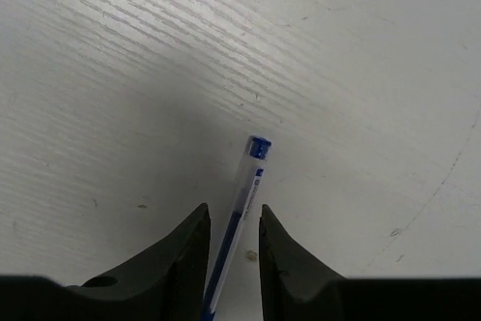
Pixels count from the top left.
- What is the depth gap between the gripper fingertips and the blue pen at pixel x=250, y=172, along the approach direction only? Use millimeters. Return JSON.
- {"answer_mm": 24}
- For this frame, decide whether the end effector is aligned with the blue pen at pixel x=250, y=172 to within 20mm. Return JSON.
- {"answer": true}
